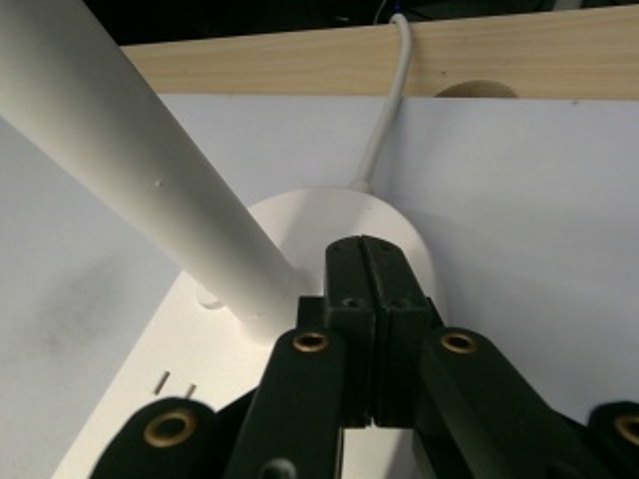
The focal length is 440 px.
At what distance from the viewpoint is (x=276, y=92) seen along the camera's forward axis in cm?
29.5

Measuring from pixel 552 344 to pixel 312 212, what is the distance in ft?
0.293

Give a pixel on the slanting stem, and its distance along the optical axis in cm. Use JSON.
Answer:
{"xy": [122, 158], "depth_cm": 7.6}

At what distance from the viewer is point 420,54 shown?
260 millimetres

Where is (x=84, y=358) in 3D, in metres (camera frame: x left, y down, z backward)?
(0.110, 0.056, -0.201)

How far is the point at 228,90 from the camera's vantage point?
31.6 centimetres

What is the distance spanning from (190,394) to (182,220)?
2.76 inches

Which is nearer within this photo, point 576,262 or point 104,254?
point 576,262

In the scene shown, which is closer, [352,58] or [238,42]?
[352,58]

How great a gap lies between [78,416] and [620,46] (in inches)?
11.83

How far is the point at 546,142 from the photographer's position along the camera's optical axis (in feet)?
0.569

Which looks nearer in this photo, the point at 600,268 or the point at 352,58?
the point at 600,268

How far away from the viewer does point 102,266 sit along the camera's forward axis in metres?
0.233

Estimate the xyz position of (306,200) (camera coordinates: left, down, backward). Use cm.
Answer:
(0.5, -1.5, -16.4)

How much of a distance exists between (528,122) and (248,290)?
14.1 centimetres

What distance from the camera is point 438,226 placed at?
0.171 metres

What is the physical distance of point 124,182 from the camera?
7.9 centimetres

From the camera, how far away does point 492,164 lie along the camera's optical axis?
0.582 ft
